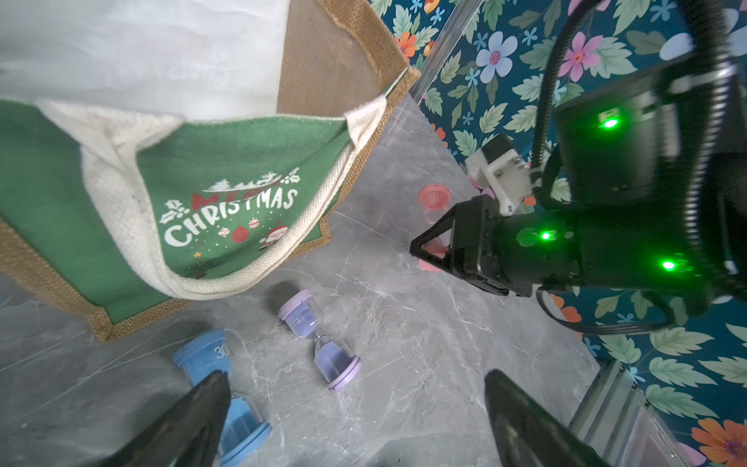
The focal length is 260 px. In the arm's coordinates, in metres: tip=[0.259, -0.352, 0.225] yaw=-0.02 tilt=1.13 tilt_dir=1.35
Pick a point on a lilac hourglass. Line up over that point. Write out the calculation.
Lilac hourglass: pixel (319, 339)
Going straight down, the gripper lands at: (272, 414)
Offset right in the image: about 0.038 m
Offset up in the image: about 0.069 m
Image right, in the arm's axes = (cos(yaw), sin(yaw)) = (cos(-0.02), sin(-0.02)) = (1.000, -0.020)
Image up, in the arm's axes = (-sin(yaw), cos(yaw)) = (0.020, 1.000)
Move = offset right * image right + offset up * image up = 0.038 * (1.000, -0.020) + 0.069 * (0.020, 1.000) = (0.039, 0.068) m
Target = tip + move = (0.259, -0.352) + (0.039, 0.068) = (0.298, -0.284) m
Length of the move = sqrt(0.039^2 + 0.068^2) = 0.078 m
Already lined up (within 0.02 m)? 0.078 >= 0.02, so no
